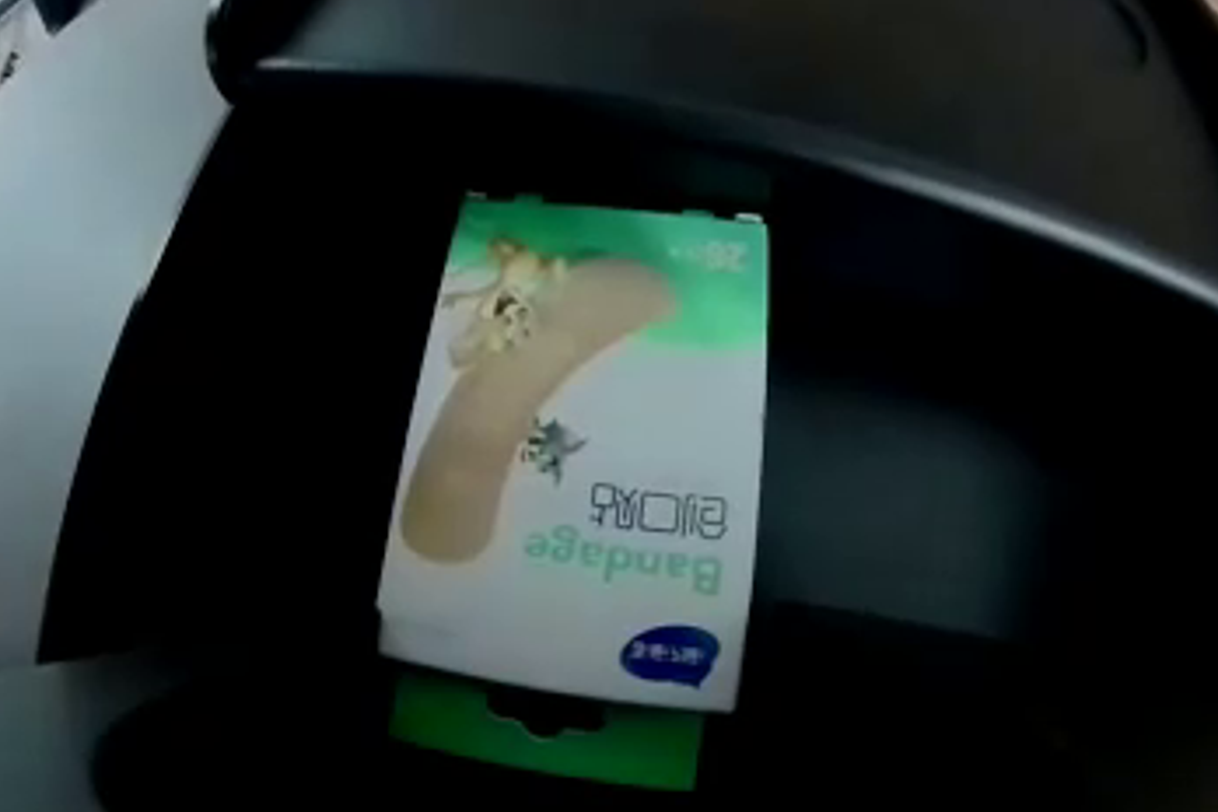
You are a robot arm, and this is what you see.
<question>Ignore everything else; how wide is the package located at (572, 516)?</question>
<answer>~6.0 centimetres.</answer>
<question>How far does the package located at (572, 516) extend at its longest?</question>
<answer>~8.5 centimetres.</answer>
